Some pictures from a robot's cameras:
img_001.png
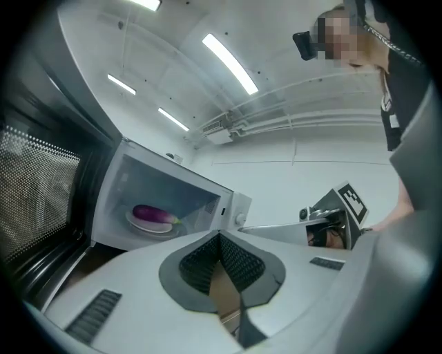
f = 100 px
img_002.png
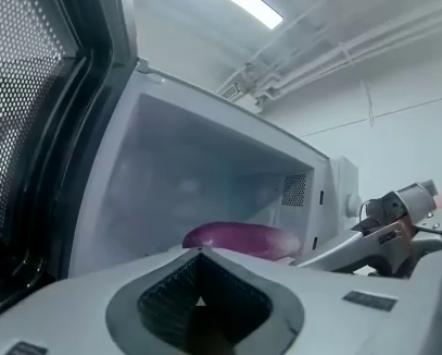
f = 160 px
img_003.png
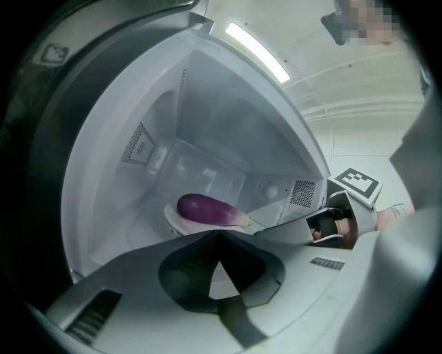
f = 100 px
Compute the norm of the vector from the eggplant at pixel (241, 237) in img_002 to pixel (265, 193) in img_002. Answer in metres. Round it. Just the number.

0.2

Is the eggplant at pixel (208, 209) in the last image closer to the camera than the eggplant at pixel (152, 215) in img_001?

yep

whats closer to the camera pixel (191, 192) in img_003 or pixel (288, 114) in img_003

pixel (288, 114) in img_003

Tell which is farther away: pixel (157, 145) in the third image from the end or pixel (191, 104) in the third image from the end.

pixel (157, 145) in the third image from the end

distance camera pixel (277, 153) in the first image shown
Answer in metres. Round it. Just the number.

2.2

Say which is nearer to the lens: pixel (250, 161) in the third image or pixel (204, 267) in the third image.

pixel (204, 267) in the third image

